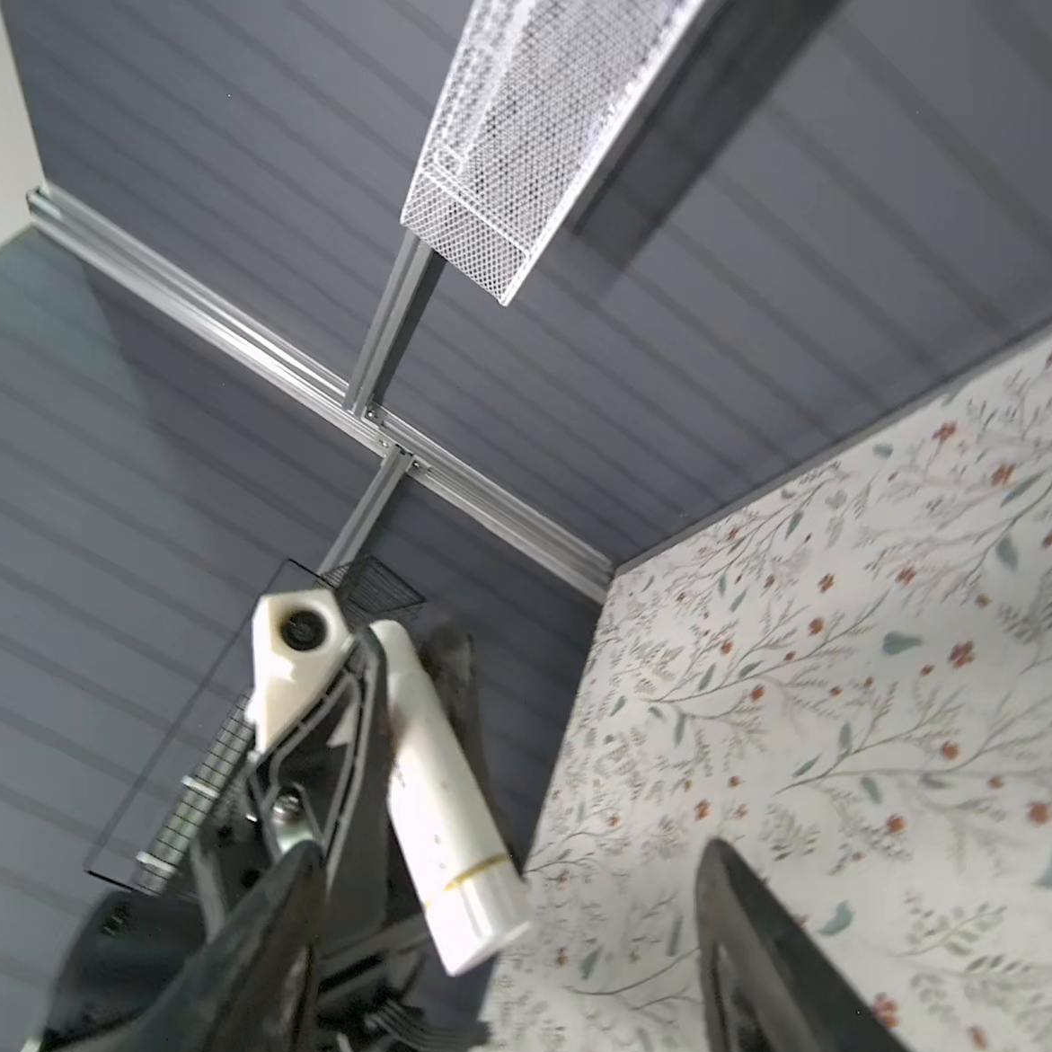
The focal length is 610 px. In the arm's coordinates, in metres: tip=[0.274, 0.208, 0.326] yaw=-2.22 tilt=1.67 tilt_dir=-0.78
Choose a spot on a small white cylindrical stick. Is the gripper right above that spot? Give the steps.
Small white cylindrical stick: at (439, 793)
Where the gripper would land: right of the picture
Error right in the picture ≈ -0.040 m
Error up in the picture ≈ 0.060 m
Picture right, in the arm's axes = (cos(yaw), sin(yaw)) = (cos(-2.22), sin(-2.22)) = (-0.605, -0.797)
Picture up, in the arm's axes = (-sin(yaw), cos(yaw)) = (0.797, -0.605)
Move = error right × picture right + error up × picture up = -0.040 × (-0.605, -0.797) + 0.060 × (0.797, -0.605) = (0.072, -0.004) m
New position = tip + move = (0.274, 0.208) + (0.072, -0.004) = (0.346, 0.204) m
Distance to move = √(0.072² + (-0.004)²) = 0.072 m
Lined up (within 0.02 m)? 0.072 ≥ 0.02, so no
